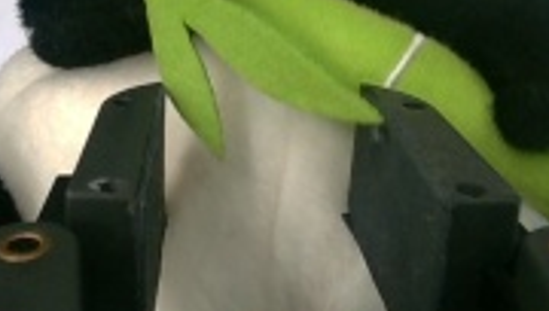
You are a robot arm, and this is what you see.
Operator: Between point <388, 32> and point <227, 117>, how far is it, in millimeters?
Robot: 32mm
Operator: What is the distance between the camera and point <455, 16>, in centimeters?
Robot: 12.7cm
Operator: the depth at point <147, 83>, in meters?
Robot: 0.117m
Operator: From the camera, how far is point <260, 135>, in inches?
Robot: 4.7in
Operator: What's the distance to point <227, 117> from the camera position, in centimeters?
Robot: 12.1cm
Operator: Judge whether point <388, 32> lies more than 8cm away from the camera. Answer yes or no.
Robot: Yes
